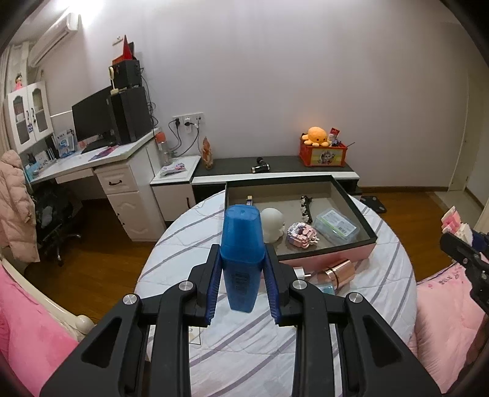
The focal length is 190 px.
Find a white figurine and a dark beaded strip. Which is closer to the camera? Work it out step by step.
White figurine: at (273, 224), depth ≈ 32.8 cm
Dark beaded strip: at (305, 204), depth ≈ 43.1 cm
Depths: 32.8 < 43.1
Closer: white figurine
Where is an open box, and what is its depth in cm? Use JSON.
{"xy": [360, 220], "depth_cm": 32.6}
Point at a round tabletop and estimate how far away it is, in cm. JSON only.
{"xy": [381, 274], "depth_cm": 26.1}
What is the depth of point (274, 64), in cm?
105.0
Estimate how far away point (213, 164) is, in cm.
140.0
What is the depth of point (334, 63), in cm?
98.8
